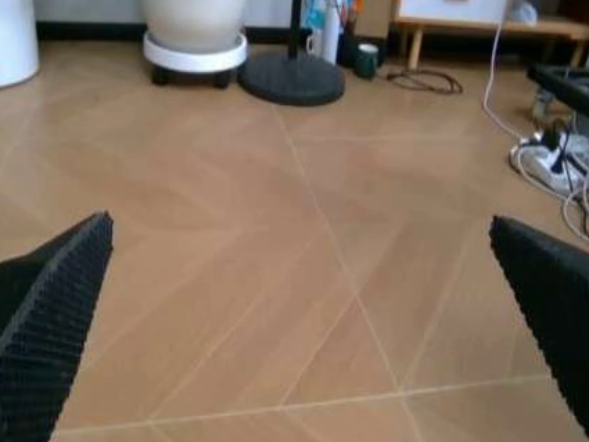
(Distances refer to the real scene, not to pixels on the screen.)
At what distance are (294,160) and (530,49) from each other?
5.250ft

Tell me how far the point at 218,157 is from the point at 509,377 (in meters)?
0.814

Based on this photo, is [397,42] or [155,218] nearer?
[155,218]

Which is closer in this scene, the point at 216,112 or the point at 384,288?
the point at 384,288

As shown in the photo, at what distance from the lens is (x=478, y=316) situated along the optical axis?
36.43 inches

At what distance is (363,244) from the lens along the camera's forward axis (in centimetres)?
104.2

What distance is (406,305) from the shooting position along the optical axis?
0.918 m

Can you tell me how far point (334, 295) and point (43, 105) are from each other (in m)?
1.078

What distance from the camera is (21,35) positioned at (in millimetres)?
1463

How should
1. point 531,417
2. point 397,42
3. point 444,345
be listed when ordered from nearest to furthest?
point 531,417
point 444,345
point 397,42

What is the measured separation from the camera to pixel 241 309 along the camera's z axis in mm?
846

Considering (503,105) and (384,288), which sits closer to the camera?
(384,288)

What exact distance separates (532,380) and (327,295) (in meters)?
0.374

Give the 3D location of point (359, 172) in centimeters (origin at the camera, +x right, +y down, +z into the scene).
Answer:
(18.0, -10.3, 128.8)

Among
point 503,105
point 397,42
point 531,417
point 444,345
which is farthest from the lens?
point 397,42

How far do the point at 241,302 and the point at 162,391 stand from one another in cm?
21.2

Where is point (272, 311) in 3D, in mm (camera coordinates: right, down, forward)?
(-44, 128, 857)

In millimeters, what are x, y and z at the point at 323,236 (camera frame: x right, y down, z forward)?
(65, 26, 1046)

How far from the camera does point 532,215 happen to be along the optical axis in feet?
4.015

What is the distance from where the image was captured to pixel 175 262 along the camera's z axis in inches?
36.10

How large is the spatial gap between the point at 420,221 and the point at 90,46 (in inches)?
58.58

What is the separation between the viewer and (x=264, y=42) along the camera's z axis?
209.3cm

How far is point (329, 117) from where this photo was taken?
1.551 metres
